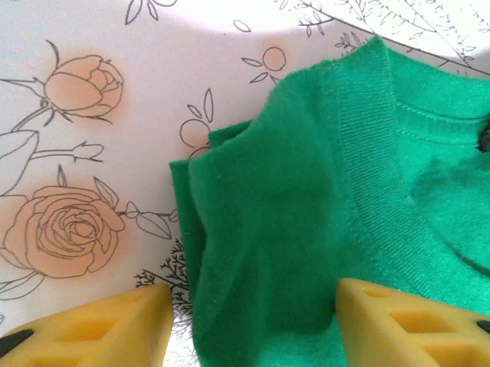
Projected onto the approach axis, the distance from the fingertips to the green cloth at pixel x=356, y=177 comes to 0.8 inches.
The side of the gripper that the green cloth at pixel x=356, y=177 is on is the right.
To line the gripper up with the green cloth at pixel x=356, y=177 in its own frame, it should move 1.3 inches to the right and 1.2 inches up.
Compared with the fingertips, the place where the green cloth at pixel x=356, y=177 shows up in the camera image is higher.
